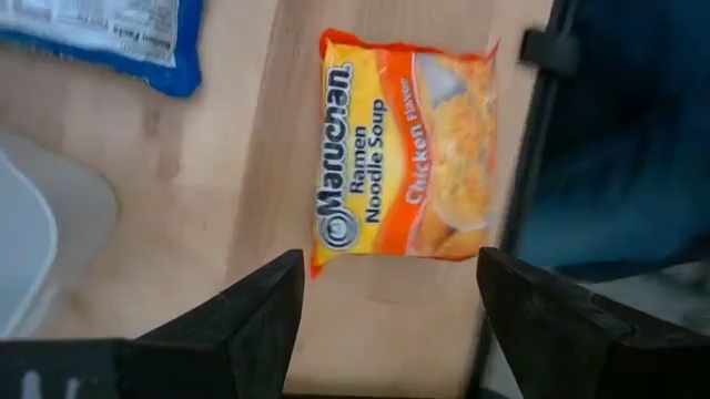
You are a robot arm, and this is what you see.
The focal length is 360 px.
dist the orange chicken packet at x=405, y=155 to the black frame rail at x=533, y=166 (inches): 4.9
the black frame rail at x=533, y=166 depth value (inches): 10.6
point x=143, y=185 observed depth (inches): 7.9
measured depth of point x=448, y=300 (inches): 10.4
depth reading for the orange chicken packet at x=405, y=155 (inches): 7.9
